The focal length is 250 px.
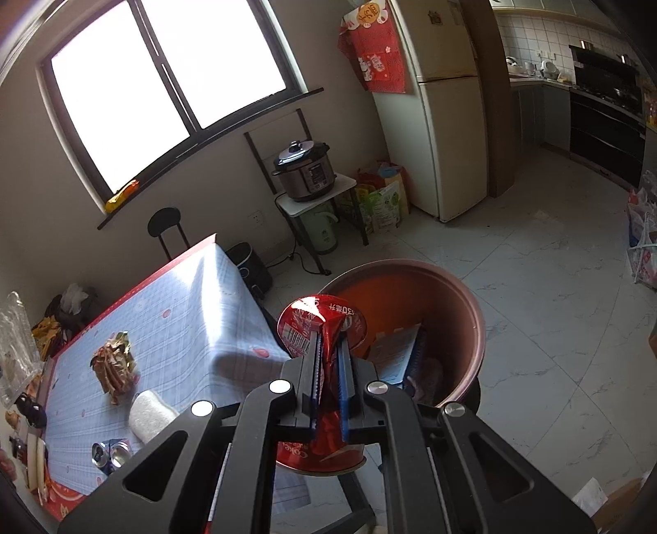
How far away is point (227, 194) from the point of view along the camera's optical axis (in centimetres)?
136.2

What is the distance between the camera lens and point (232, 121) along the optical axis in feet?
4.054

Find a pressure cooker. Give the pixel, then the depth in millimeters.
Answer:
(306, 171), 1105 millimeters

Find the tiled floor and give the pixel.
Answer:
(554, 288)

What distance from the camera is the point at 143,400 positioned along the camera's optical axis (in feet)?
0.963

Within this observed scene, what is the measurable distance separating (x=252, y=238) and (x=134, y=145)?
101.4cm

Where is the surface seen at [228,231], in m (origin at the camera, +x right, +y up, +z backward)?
(-0.613, 0.263, -1.491)

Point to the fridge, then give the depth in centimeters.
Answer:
(444, 136), 104.4 centimeters

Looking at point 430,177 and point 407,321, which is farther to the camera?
point 430,177

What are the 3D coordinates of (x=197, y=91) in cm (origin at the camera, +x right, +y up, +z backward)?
(-75.3, 106.2, -104.6)

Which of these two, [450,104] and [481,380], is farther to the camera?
[450,104]

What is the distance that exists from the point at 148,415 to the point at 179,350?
134mm

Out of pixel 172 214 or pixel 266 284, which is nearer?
pixel 172 214

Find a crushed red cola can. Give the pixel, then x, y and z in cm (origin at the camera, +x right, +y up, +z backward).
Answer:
(325, 325), at (-0.1, -2.4, -11.7)

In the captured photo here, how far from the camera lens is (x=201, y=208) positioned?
1.328 meters

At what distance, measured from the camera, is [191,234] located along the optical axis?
137.4cm

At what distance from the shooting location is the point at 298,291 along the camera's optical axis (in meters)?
1.440

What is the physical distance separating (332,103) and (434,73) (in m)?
0.676

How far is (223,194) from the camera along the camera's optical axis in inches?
53.18

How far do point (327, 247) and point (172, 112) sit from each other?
1298mm

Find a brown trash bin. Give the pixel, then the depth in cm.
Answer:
(464,304), 30.8 cm

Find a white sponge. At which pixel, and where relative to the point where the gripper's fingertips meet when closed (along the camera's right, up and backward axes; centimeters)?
(150,413), offset (-26.9, -17.6, -14.1)

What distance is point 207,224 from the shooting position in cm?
139.6
